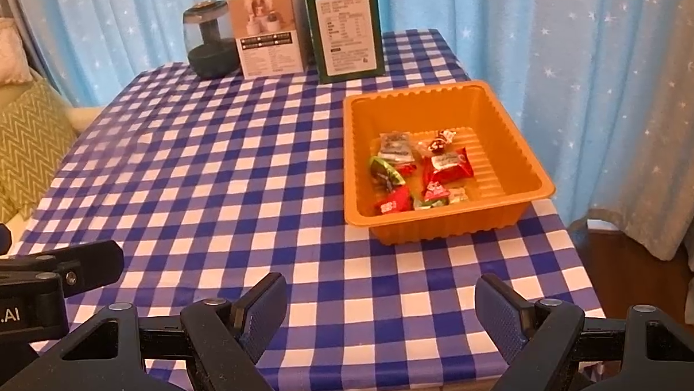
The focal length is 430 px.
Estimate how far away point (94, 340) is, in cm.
7.1
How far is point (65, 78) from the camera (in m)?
1.356
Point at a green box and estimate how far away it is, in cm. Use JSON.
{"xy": [345, 25], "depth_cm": 73.7}
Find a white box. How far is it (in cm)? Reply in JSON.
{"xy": [268, 34], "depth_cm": 81.2}
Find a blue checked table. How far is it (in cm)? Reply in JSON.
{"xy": [210, 160], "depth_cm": 63.8}
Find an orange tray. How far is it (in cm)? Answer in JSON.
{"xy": [520, 149], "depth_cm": 47.8}
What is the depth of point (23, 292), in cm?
8.5
